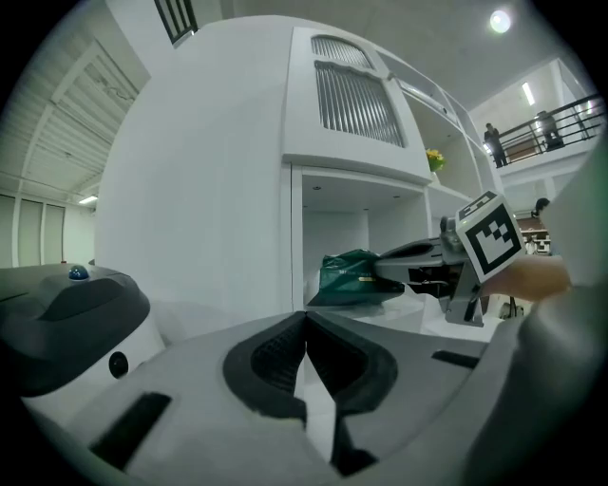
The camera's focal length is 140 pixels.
[request] How far is the surface at <286, 300> from the surface at <425, 211>?
[reply] 12.3 in.
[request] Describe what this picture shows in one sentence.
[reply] A wide-angle view over a grey gripper shows a white cabinet with a dark green packet in its open compartment, and another gripper with a black-and-white marker cube reaching toward the packet.
[request] how far apart the surface at <281, 261> and the pack at pixel <347, 278>
[reply] 3.8 in.
[request] Estimate depth: the surface at <425, 211>.
[reply] 9.4 in.
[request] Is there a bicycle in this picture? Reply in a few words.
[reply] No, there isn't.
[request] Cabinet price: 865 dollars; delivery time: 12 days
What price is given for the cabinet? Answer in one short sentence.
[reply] The cabinet's price is 865 dollars.
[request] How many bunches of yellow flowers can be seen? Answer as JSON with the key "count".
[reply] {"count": 1}
